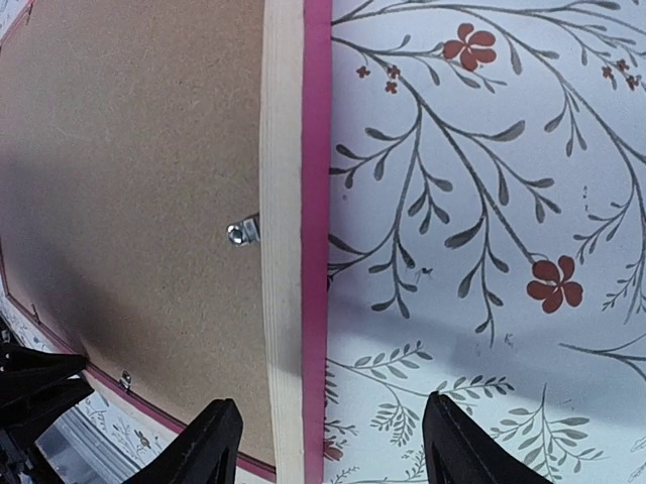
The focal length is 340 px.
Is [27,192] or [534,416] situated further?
[27,192]

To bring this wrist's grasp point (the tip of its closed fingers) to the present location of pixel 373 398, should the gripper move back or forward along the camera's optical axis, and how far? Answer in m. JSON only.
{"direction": "forward", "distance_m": 0.027}

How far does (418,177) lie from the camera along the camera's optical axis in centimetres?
10.0

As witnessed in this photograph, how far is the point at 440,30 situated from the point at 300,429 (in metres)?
0.141

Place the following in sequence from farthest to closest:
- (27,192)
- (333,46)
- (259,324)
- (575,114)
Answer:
(27,192)
(259,324)
(333,46)
(575,114)

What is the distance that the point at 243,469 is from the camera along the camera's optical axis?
144mm

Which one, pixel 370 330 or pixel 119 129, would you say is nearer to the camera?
pixel 370 330

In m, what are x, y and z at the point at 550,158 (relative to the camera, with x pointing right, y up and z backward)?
(0.065, 0.023, -0.082)

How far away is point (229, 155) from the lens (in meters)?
0.113

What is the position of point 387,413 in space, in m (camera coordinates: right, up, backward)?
(0.024, -0.067, -0.120)

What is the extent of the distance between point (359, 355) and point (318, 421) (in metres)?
0.036

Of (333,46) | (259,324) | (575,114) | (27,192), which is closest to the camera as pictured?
(575,114)

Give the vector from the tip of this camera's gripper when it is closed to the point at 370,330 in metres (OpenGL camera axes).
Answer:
(0.015, 0.021, -0.023)

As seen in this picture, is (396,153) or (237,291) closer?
(396,153)

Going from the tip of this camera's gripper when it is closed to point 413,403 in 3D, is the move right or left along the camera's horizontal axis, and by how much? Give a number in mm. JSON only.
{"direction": "right", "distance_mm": 31}

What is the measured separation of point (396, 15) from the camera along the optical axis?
0.092m

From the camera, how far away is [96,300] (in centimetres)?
17.7

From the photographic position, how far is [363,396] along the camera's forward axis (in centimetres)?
12.2

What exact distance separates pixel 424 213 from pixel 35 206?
27.2cm

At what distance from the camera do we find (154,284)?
0.146 m

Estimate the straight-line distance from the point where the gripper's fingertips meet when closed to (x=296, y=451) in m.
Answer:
0.040

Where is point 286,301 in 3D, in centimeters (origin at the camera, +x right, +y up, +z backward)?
(-1.1, -1.8, -9.7)

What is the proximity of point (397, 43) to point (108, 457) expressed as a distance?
44.3cm

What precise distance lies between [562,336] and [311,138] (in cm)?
9.9

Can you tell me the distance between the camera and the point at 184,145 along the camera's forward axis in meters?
0.122

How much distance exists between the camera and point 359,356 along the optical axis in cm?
12.0

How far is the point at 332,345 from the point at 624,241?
0.106m
